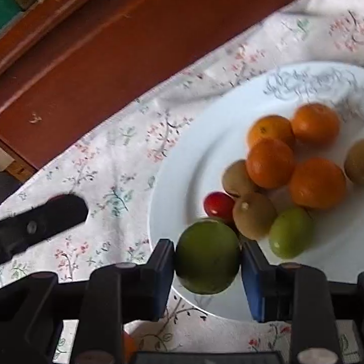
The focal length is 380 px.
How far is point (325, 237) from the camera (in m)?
0.212
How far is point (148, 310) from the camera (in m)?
0.098
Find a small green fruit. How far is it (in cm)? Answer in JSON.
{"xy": [291, 233], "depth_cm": 20.5}
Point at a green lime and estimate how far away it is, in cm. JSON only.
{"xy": [207, 256], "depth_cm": 13.5}
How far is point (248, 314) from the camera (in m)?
0.200
